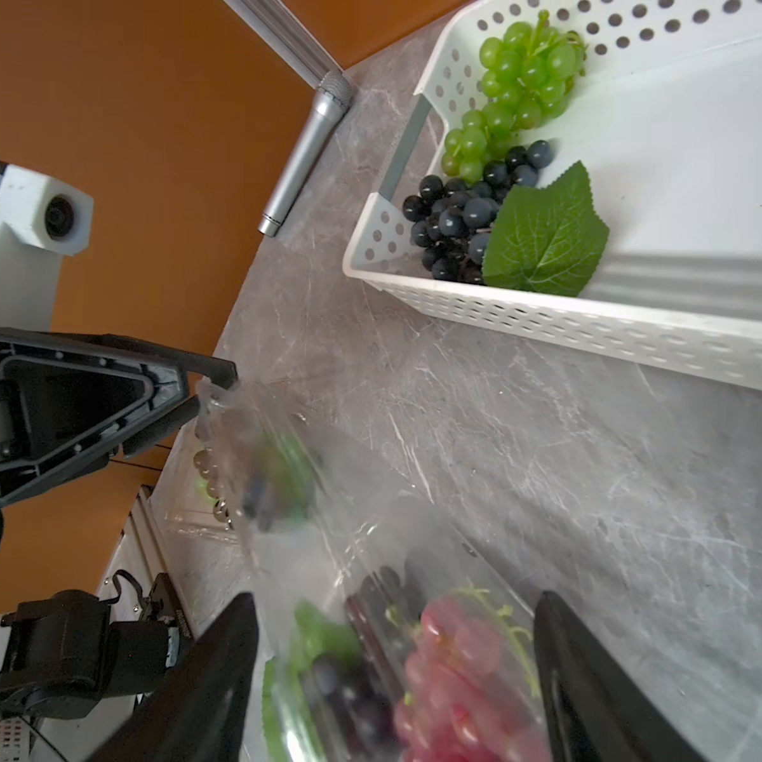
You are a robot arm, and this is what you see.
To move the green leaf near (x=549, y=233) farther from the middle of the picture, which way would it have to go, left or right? right
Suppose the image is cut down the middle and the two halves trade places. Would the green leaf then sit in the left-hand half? yes
